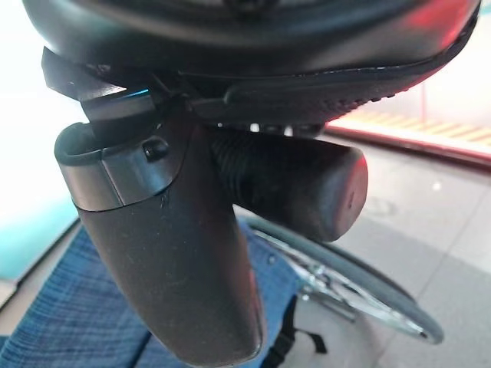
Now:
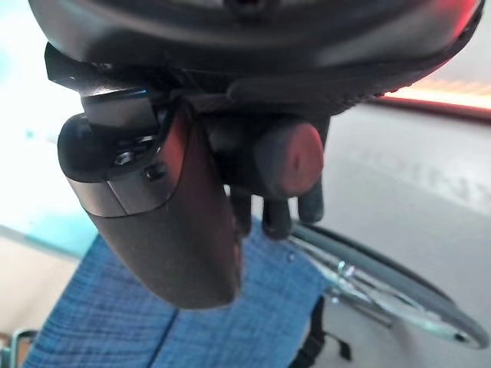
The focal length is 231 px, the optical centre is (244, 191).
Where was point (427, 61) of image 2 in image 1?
on the gripper
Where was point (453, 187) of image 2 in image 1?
hidden
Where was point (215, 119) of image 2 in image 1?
moved
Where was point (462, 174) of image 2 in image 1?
hidden
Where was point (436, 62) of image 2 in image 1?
on the gripper
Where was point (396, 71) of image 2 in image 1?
on the gripper
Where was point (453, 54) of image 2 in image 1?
on the gripper
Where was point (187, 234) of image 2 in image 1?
on the gripper
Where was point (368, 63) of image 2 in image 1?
on the gripper
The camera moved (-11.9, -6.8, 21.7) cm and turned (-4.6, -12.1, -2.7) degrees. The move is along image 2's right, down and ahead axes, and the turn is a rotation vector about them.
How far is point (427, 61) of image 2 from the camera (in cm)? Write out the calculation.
Match in image 1: it moves with the camera, so can't triangulate
Estimated depth ~ 5.2 cm
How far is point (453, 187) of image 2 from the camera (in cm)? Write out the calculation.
Match in image 1: hidden, so can't triangulate
Estimated depth ~ 65.7 cm
